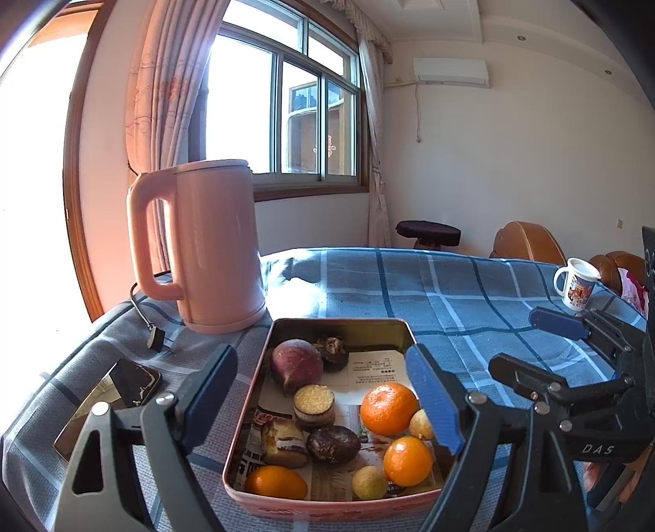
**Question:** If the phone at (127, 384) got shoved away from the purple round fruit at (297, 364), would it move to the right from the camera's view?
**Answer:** No.

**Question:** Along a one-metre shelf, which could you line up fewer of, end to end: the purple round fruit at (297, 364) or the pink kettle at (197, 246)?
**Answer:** The pink kettle.

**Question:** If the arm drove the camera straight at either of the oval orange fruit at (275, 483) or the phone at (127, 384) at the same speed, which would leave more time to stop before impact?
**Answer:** The phone.

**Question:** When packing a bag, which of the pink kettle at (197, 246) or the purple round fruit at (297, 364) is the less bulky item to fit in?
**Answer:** The purple round fruit.

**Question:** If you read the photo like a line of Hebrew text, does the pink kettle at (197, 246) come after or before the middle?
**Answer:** After.

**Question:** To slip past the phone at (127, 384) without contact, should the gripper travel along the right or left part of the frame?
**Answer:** Right.

